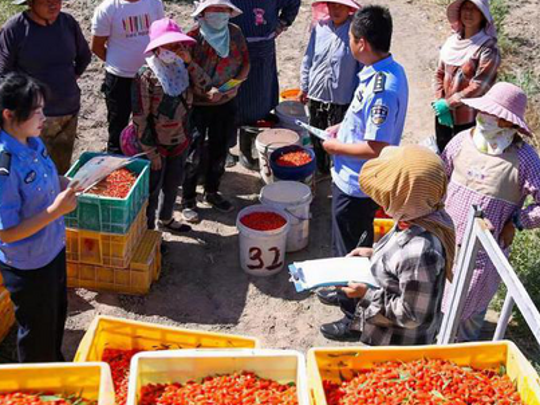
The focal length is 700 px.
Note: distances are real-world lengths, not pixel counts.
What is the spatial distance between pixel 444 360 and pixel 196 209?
340 centimetres

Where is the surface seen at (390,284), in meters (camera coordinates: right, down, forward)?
(0.53, 0.36, 3.08)

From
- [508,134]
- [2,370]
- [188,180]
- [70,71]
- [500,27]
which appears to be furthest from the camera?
[500,27]

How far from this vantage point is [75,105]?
196 inches

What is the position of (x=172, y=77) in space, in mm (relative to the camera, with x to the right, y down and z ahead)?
(-657, -841, 4613)

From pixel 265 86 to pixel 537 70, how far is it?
162 inches

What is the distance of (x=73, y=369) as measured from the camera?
234 centimetres

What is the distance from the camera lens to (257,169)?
6.46 m

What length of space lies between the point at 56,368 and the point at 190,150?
3.45m

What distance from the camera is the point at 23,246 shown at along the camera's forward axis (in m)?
3.23

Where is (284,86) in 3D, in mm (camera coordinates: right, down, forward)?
(166, -1316, 7826)

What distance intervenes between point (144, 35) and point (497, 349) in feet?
11.5

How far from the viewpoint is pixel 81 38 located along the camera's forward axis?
4.84 meters

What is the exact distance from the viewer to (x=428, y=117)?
740 centimetres

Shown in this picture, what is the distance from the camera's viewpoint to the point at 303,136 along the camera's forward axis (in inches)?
230

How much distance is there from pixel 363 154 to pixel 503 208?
78 centimetres

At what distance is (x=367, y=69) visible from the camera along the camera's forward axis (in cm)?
390

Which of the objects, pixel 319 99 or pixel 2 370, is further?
pixel 319 99

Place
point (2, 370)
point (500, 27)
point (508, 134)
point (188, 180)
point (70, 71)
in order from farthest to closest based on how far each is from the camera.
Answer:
point (500, 27)
point (188, 180)
point (70, 71)
point (508, 134)
point (2, 370)

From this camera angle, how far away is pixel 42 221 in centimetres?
310

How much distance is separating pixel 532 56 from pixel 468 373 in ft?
22.9

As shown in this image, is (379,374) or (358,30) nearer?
(379,374)

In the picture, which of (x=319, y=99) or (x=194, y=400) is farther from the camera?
(x=319, y=99)
